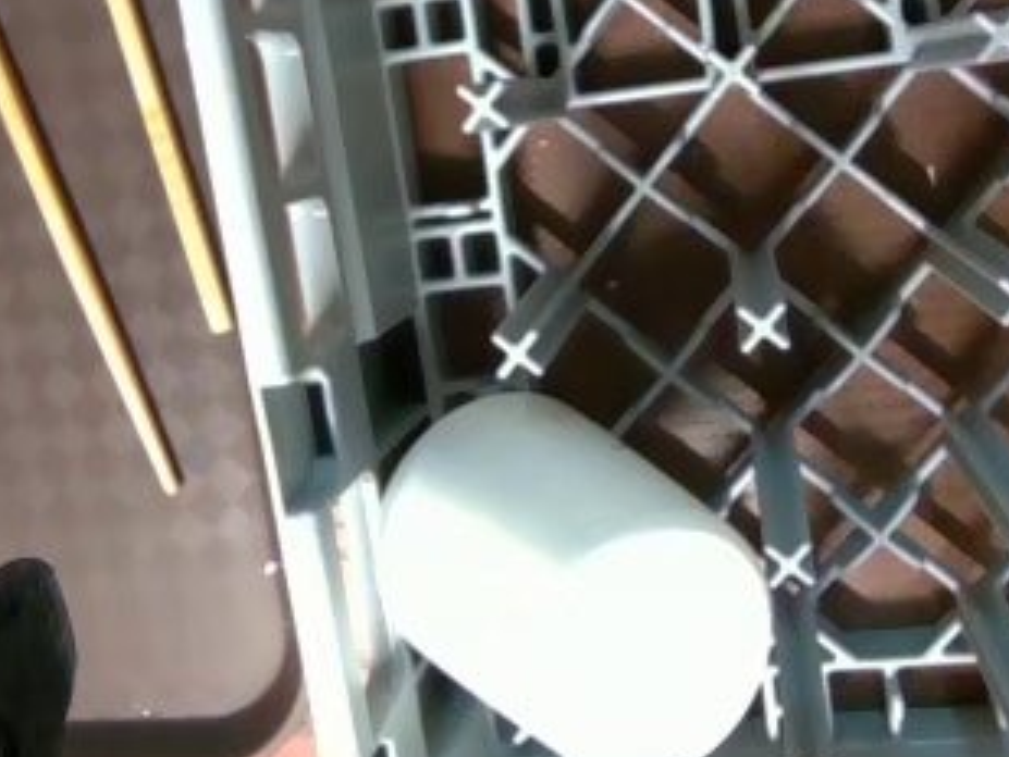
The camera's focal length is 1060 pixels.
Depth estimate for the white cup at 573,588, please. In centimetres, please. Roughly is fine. 21
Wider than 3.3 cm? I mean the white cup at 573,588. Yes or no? Yes.
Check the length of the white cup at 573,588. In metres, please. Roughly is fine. 0.10
